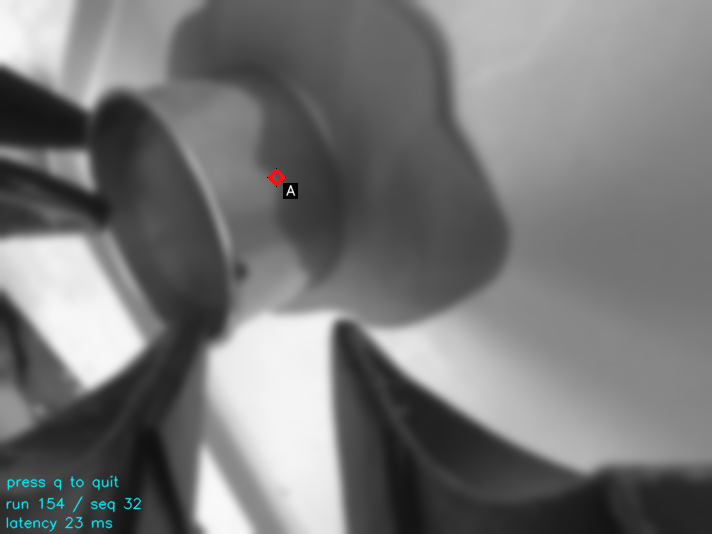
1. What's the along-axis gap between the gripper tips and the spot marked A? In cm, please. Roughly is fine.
~3 centimeters.
